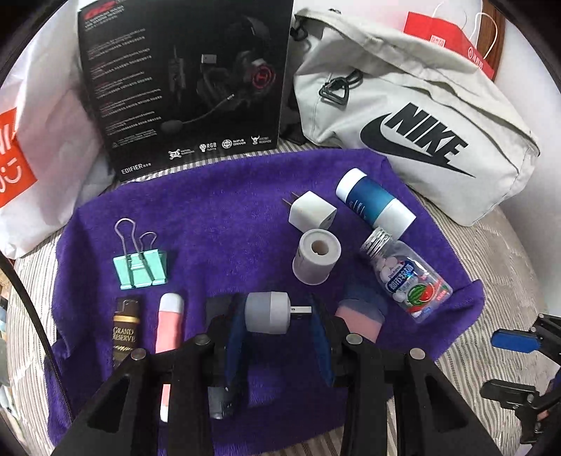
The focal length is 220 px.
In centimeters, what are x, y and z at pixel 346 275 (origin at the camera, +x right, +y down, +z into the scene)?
(5.5, 2.5, 16.3)

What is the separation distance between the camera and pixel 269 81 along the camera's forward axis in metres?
0.180

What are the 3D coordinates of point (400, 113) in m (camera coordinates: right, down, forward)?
(0.130, -0.136, 0.168)

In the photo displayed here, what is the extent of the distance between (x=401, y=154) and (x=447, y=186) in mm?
70

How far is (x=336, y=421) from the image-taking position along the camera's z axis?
0.325 feet

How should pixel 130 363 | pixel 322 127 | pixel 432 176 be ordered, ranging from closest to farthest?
pixel 130 363 < pixel 432 176 < pixel 322 127

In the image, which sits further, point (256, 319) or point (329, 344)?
point (256, 319)

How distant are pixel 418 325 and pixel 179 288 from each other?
188 millimetres

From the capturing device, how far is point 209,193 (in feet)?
0.602

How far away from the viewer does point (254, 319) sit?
0.343 feet

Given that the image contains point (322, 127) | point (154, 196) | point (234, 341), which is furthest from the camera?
point (322, 127)

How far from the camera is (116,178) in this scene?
0.204 metres

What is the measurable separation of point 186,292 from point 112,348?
74 mm

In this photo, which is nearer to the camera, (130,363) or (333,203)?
(130,363)

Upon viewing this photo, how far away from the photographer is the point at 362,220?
0.196 m

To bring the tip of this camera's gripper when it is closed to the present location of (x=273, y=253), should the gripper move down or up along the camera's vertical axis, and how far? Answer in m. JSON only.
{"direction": "up", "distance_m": 0.027}

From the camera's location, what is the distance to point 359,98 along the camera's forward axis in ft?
0.603

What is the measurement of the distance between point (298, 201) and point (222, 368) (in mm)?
133

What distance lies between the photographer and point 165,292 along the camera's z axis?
0.141 metres

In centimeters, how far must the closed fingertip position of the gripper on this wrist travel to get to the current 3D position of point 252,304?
2.8

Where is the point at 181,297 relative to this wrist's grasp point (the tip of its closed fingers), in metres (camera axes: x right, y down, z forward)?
(-0.066, 0.002, 0.004)

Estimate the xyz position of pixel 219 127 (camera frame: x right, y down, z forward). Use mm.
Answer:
(-64, -129, 209)

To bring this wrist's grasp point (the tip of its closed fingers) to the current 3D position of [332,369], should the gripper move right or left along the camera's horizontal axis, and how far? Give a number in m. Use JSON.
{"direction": "right", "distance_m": 0.020}

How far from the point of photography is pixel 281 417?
0.332 feet

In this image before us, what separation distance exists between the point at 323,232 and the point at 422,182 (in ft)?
0.545

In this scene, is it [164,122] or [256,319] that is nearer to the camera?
[256,319]

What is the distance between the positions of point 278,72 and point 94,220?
236 mm
